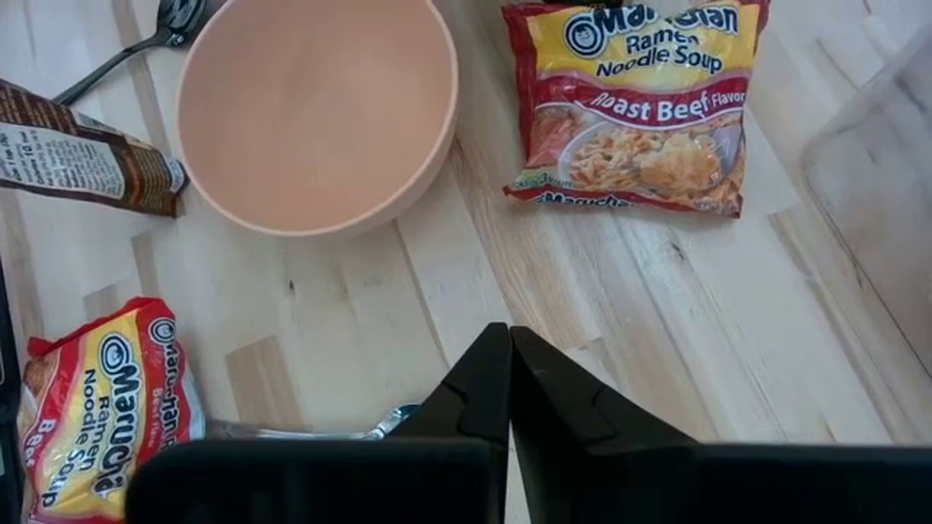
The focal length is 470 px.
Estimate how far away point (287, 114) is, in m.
0.294
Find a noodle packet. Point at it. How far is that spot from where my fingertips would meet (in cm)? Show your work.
Where the fingertips would meet: pixel (511, 344), depth ≈ 10.9 cm
Noodle packet: pixel (635, 77), depth ≈ 22.8 cm
Ahead = object depth − fingertip depth = 22.8 − 10.9 = 11.9 cm
Right of the fingertips ≈ 7.2 cm
Down from the fingertips ≈ -10.9 cm
Distance = √(ahead² + right² + down²) = √(11.9² + 7.2² + (-10.9)²) = 17.7 cm
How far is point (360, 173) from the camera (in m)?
0.292
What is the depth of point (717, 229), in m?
0.266
